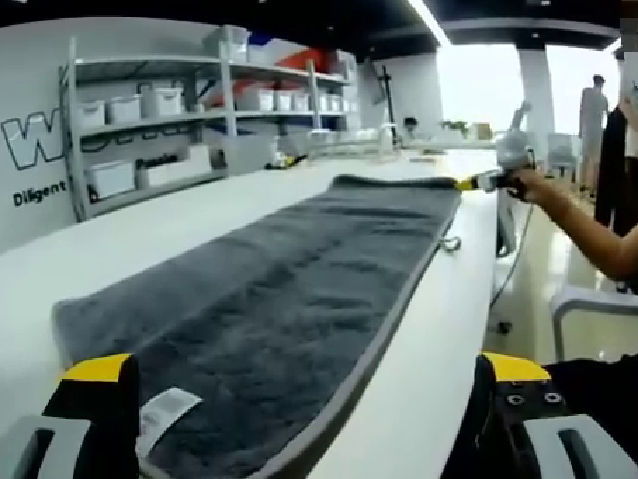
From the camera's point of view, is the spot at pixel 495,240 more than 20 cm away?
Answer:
yes
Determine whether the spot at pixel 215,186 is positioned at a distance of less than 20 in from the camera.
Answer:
no
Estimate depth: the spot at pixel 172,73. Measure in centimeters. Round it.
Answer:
247 cm
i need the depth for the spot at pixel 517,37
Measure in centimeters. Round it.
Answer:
388 cm
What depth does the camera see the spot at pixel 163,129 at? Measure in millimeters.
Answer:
2640 mm
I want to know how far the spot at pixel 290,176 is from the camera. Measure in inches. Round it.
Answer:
46 in
